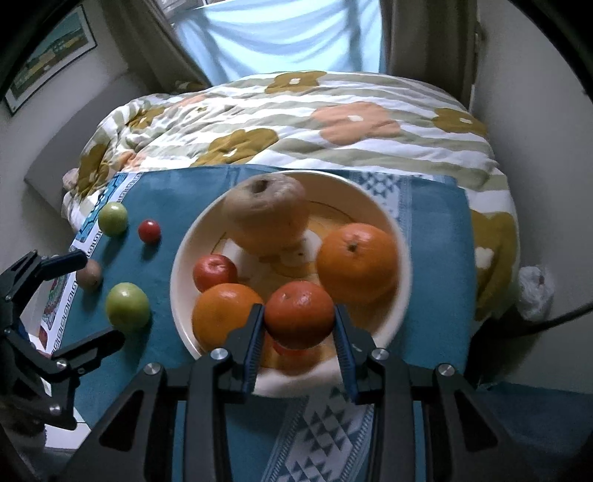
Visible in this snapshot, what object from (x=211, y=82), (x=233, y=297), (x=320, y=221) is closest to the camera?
(x=233, y=297)

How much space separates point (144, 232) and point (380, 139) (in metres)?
0.614

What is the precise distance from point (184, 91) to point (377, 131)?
4.760ft

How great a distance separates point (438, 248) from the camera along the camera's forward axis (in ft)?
0.602

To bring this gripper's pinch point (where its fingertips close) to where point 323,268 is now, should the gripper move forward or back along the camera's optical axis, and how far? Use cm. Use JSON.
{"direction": "forward", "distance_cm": 2.7}

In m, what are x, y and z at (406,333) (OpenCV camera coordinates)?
(0.087, 0.064, 0.157)

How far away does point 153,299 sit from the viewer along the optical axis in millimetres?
213

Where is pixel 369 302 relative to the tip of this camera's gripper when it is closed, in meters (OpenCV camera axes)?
(0.051, -0.001, 0.024)

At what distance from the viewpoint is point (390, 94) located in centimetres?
66.7

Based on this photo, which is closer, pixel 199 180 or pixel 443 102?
pixel 199 180

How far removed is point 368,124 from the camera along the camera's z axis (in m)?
0.592

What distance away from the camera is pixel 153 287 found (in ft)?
0.725

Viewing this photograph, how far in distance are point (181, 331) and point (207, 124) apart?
914 millimetres

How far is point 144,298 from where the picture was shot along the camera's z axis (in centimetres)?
19.2

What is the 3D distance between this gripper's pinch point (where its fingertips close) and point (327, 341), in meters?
0.051

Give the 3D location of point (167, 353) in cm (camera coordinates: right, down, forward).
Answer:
(-12.7, 9.8, 18.1)

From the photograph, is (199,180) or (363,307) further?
(199,180)

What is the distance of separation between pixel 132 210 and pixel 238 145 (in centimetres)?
44.4

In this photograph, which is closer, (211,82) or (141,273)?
(141,273)

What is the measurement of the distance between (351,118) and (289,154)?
25.3 cm

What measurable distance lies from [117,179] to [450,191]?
616mm

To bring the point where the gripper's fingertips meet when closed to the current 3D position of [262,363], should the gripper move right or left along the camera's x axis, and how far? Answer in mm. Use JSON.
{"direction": "left", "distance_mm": 28}

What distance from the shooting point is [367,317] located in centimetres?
16.5

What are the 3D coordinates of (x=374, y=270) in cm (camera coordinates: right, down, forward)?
(4.9, 1.1, 13.8)

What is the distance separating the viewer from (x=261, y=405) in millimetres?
151

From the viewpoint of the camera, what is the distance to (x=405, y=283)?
0.484 feet

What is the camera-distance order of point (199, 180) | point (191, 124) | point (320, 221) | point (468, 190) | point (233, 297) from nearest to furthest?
point (233, 297), point (320, 221), point (199, 180), point (468, 190), point (191, 124)
